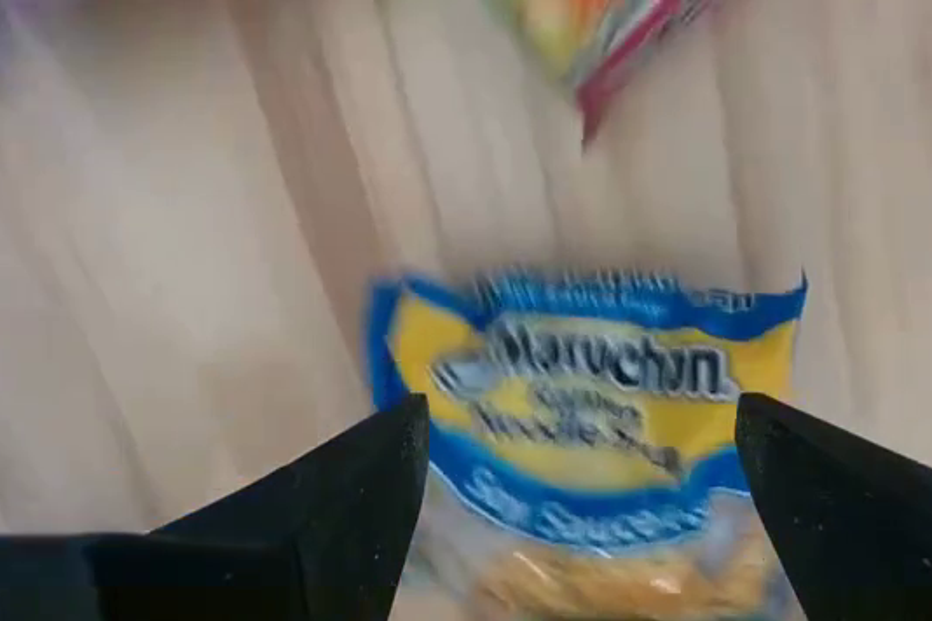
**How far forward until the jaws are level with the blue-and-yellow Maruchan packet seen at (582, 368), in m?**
Approx. 0.067m.

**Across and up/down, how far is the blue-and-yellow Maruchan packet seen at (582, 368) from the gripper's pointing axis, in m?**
0.004m to the right, 0.022m down.

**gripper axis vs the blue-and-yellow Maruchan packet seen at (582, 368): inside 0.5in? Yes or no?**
No.

